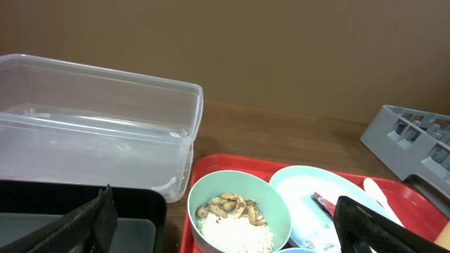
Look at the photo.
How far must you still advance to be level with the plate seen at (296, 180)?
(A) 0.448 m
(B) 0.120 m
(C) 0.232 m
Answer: (C) 0.232 m
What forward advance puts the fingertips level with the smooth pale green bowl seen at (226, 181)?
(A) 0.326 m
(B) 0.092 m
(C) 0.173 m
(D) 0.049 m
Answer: (C) 0.173 m
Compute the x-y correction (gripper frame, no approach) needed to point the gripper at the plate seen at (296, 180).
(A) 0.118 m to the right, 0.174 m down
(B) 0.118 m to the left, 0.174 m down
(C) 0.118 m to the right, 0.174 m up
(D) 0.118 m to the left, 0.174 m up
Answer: (A) 0.118 m to the right, 0.174 m down
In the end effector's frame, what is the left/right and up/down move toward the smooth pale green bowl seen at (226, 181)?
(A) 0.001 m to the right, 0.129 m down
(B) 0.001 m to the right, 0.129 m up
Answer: (A) 0.001 m to the right, 0.129 m down
